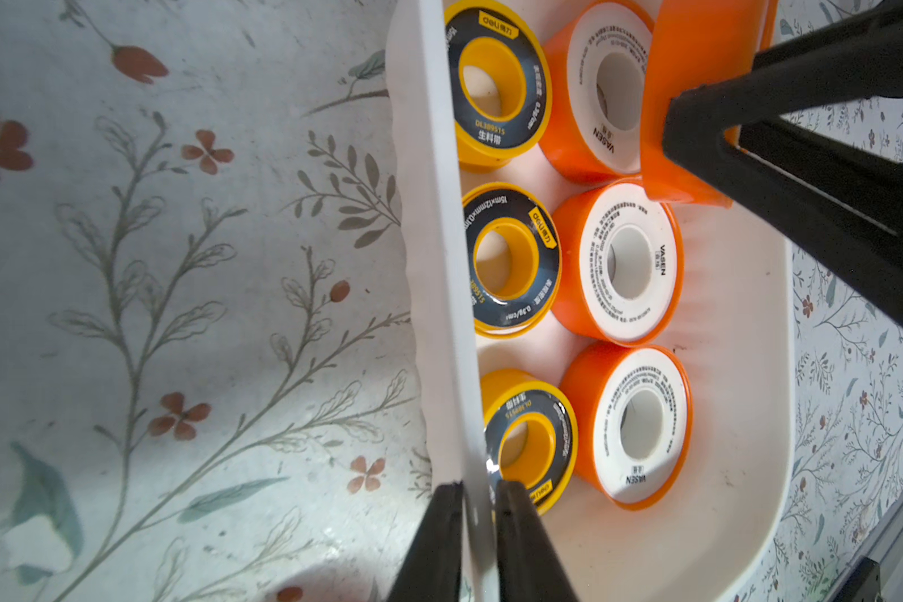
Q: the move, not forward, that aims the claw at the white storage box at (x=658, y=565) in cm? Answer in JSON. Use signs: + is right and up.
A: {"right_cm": 6.7, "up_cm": -7.4}
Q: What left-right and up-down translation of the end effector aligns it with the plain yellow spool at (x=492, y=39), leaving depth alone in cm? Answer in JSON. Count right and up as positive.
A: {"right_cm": 0.0, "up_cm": 10.0}
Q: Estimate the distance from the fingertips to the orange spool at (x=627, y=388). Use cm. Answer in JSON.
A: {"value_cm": 9.0}
